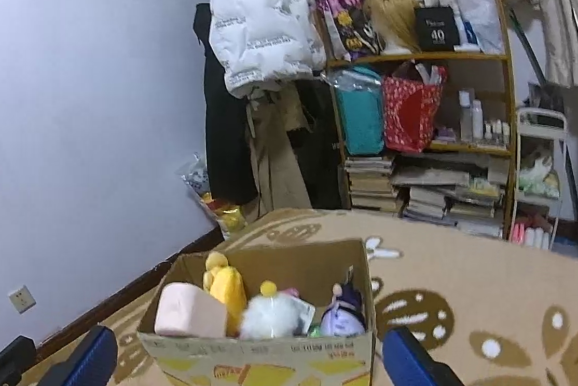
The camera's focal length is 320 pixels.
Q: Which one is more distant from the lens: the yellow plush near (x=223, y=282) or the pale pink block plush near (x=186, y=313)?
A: the yellow plush
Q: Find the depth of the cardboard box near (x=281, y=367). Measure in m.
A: 0.293 m
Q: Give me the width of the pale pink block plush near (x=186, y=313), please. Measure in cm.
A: 5.1 cm
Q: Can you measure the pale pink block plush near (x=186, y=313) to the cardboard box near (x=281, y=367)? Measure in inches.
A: 4.2 in
